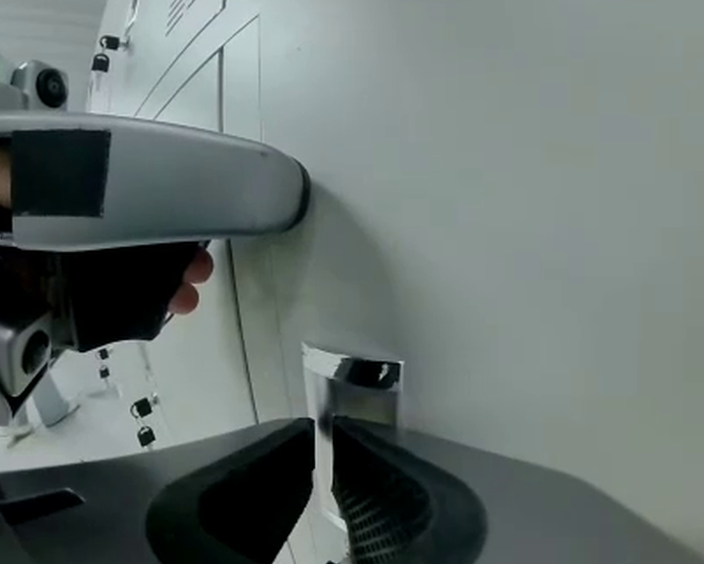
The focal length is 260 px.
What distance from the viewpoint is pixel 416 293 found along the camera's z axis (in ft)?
0.281

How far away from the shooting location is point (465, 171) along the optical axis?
2.83 inches

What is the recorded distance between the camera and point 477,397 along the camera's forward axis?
8.0cm

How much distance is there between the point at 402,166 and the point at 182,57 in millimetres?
193

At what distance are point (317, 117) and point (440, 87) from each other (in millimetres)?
46

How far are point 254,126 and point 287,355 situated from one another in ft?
0.360

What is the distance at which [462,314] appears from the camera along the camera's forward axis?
7.9 cm

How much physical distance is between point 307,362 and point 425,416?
0.183 feet

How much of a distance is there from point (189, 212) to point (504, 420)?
11.3 centimetres

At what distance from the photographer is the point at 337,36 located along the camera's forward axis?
0.081m

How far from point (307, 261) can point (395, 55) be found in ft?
0.268

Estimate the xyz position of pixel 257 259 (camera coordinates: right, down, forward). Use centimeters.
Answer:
(-4.5, -1.1, 12.2)

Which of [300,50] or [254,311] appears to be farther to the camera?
[254,311]

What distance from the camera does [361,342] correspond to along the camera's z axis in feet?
0.326

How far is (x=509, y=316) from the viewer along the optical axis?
7.2 cm

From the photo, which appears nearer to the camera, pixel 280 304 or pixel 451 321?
pixel 451 321

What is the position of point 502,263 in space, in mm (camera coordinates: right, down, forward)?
(43, -5, 71)

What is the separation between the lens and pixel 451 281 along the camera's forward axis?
0.080 meters

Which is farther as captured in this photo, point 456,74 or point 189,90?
point 189,90

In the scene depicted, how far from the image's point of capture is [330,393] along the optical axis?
0.395ft

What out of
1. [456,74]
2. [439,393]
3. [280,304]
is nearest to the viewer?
[456,74]

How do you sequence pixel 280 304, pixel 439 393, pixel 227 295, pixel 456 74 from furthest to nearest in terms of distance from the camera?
pixel 227 295
pixel 280 304
pixel 439 393
pixel 456 74

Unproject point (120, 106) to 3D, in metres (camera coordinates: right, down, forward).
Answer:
(-0.281, -0.224, 0.224)
